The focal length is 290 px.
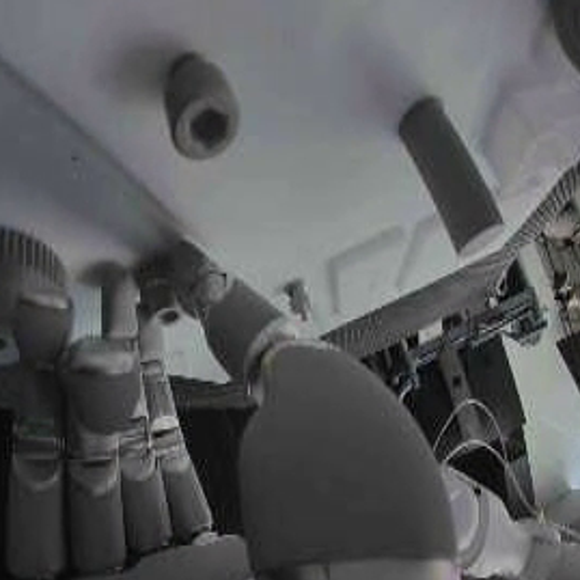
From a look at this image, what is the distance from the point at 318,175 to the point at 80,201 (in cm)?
7.7

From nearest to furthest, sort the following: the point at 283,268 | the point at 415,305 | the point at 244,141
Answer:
the point at 244,141 < the point at 283,268 < the point at 415,305

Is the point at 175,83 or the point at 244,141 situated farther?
the point at 244,141

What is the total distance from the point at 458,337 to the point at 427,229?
3.354ft

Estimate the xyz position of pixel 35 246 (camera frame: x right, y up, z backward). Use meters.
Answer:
(-0.081, 0.016, -0.071)

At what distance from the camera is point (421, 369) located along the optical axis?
1.150 metres

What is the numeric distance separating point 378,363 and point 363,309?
1112 millimetres

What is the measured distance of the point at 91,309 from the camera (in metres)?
0.119

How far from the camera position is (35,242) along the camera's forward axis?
0.236ft

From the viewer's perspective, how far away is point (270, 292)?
0.610 feet

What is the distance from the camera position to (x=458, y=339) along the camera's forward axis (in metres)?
1.041

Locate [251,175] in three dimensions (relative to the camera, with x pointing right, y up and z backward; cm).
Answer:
(-1.1, 2.8, -8.6)

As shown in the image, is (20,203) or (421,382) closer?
(20,203)

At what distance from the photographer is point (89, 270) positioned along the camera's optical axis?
0.099 m

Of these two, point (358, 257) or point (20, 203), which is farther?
point (358, 257)

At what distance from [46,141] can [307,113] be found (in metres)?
0.067

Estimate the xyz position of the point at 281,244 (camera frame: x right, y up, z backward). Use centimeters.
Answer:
(-0.4, 1.7, -14.2)

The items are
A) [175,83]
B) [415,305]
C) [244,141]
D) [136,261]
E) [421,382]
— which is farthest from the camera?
[421,382]

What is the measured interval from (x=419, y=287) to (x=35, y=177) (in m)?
0.346

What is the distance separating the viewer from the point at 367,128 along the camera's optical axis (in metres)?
0.088

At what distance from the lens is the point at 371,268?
0.670ft

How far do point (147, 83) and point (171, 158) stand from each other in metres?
0.019

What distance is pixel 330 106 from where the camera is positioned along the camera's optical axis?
0.076 m
